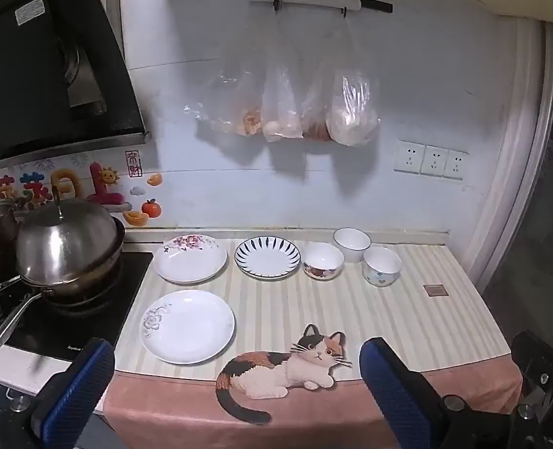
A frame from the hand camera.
Is the striped cloth seen at [404, 326] further back in the scene than the red-patterned bowl seen at [323, 261]?
A: No
B: Yes
A
In terms of depth, which comes first from the camera: pixel [439, 139] or the printed cat seen at [283, 368]?
A: the printed cat seen at [283, 368]
B: pixel [439, 139]
A
How far off is the blue-flowered bowl seen at [381, 265] from whoever took this picture?
A: 0.879 metres
B: 3.707 metres
C: 2.294 metres
D: 1.420 metres
A
The plain white bowl seen at [352, 244] is how far from the camera?
A: 3.886 metres
B: 1.906 metres
C: 0.935 metres
D: 0.459 metres
C
